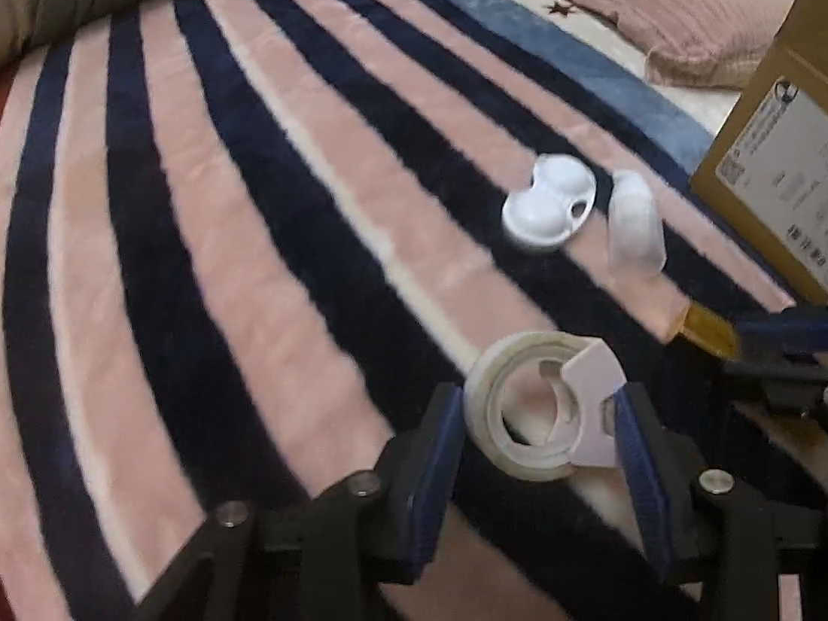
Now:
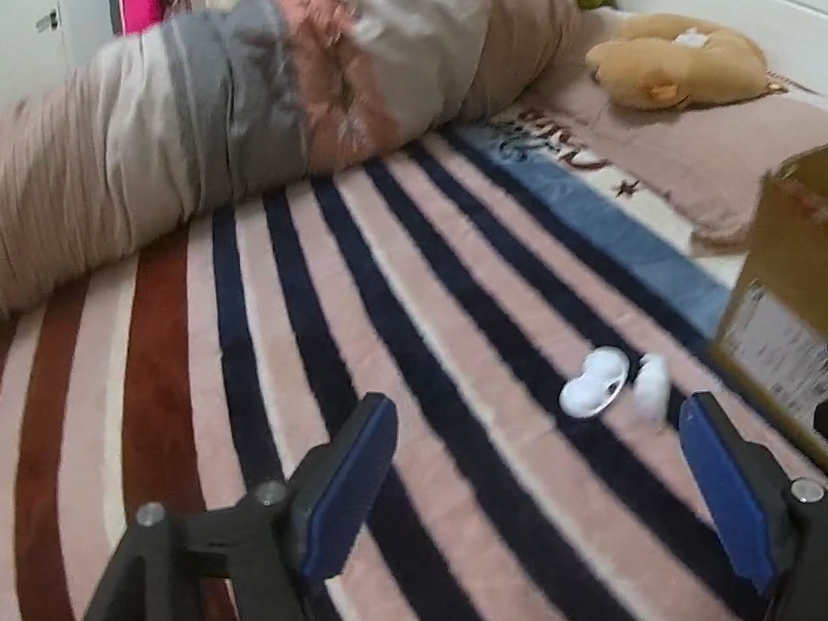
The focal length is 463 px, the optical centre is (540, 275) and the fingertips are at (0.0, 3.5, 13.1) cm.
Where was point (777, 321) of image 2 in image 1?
[812, 134]
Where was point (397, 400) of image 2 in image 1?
[234, 224]
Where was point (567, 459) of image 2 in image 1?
[518, 315]
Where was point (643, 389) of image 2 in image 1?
[626, 211]
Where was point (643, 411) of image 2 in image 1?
[629, 243]
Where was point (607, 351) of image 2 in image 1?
[564, 159]
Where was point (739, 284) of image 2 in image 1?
[751, 90]
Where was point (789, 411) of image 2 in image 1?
[810, 263]
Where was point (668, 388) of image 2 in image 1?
[658, 215]
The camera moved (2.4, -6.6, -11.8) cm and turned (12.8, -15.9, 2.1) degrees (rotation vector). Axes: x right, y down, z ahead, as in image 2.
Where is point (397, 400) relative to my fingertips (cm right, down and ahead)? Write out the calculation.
In image 1: (234, 224)
Lens distortion: too large to triangulate
Depth ≈ 30.3 cm
Right of the camera ≈ -9.9 cm
Down from the camera ≈ 8.7 cm
From the fingertips = (right, down, depth) - fingertips = (-9.9, 8.7, 30.3) - (0.0, 3.5, 13.1) = (-9.9, 5.2, 17.2) cm
Would closing now pinch that exact spot? no
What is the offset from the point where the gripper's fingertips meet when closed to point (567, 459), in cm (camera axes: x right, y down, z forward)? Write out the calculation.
In image 1: (518, 315)
Lens distortion: small
With the camera's turn undone = (518, 315) rotated by (-12.8, 15.9, -2.1) degrees = (655, 425)
Shift in x = 655 - 567 = 88 px
Pixels from centre = 655 - 540 = 115 px
Depth = (focal length * move right - pixels from centre * move ahead) / shift = (463 * 2.4 - 115 * (-11.8)) / 88 = (1111.2 - (-1357)) / 88 = 2468.2 / 88 = 28.0 cm
Right of the camera ≈ 1.7 cm
Down from the camera ≈ 11.8 cm
From the fingertips = (right, down, depth) - fingertips = (1.7, 11.8, 28.0) - (0.0, 3.5, 13.1) = (1.7, 8.3, 14.9) cm
Would closing now pinch that exact spot? no
